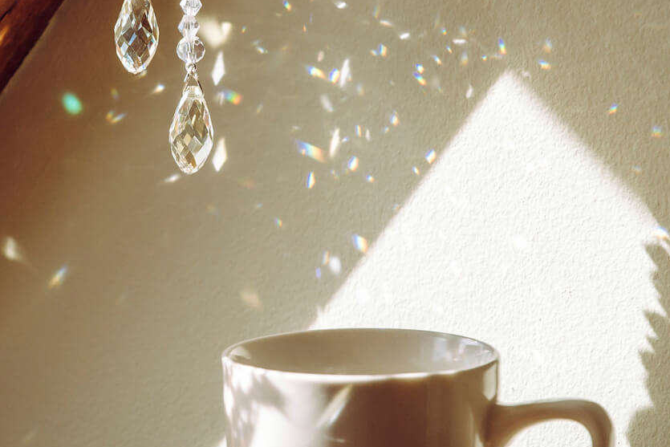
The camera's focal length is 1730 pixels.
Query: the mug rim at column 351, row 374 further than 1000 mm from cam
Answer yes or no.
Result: no
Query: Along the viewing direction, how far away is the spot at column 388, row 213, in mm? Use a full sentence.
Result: The camera is separated from the spot at column 388, row 213 by 703 mm.
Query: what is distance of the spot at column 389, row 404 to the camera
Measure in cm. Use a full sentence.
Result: The spot at column 389, row 404 lies at roughly 53 cm from the camera.
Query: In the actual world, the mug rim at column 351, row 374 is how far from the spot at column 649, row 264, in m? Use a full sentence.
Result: The direct distance between the mug rim at column 351, row 374 and the spot at column 649, row 264 works out to 0.14 m.
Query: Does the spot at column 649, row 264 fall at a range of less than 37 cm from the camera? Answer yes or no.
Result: no
